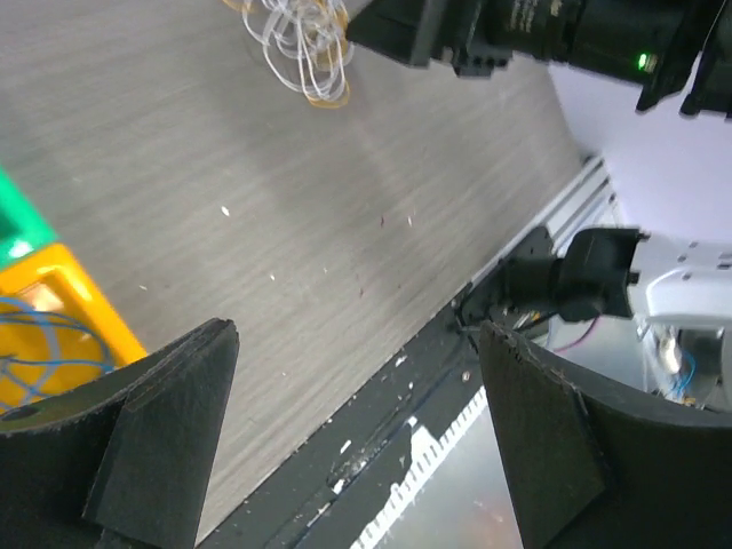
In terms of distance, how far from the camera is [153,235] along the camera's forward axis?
1.007 feet

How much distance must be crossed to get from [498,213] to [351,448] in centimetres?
31.7

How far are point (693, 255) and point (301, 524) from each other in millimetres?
399

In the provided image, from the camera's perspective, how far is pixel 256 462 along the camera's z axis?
343mm

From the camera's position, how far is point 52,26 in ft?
0.908

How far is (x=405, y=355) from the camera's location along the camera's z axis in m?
0.436

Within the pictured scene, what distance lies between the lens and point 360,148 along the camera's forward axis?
41.7 centimetres

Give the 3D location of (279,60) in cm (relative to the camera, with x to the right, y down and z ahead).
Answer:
(-7.3, -18.0, 37.1)

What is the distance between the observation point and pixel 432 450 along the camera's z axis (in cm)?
45.1

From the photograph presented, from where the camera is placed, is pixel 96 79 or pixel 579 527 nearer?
pixel 579 527

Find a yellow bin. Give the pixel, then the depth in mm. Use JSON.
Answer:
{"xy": [71, 288], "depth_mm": 210}

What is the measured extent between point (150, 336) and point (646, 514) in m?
0.303

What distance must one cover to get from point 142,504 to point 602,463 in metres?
0.085

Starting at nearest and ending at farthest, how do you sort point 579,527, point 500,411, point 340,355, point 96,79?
point 579,527 → point 500,411 → point 96,79 → point 340,355

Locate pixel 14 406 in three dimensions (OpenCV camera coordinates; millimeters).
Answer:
(-201, 74, 253)

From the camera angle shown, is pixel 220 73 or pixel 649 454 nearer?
pixel 649 454

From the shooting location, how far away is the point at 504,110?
0.555 m

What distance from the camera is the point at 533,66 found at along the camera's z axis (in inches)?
23.55
